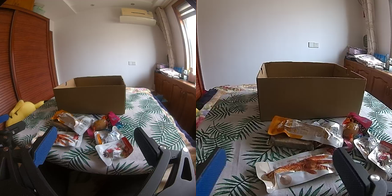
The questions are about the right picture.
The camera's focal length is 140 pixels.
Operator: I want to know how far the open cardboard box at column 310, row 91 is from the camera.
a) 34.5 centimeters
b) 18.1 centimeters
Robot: a
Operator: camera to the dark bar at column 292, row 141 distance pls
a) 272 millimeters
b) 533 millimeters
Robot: a
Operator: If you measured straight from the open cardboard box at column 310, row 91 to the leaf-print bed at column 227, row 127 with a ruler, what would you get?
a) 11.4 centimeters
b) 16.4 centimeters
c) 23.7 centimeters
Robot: c
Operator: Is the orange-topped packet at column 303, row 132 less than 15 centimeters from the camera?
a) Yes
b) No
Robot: b
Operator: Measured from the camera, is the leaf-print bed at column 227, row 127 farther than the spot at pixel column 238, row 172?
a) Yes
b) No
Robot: a
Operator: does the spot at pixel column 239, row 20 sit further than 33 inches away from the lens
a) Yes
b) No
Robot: a
